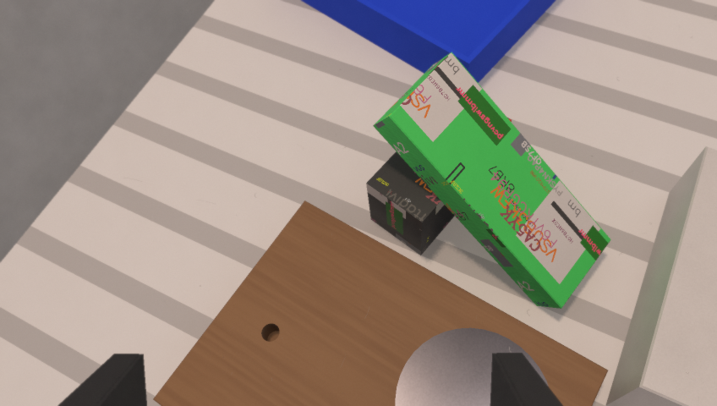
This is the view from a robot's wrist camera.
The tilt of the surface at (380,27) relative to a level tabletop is 90°.
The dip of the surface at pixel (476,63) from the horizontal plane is 90°.
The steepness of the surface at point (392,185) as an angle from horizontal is 0°.
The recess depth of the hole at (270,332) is 1.3 cm.
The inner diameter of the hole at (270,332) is 0.8 cm.
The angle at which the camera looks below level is 62°.
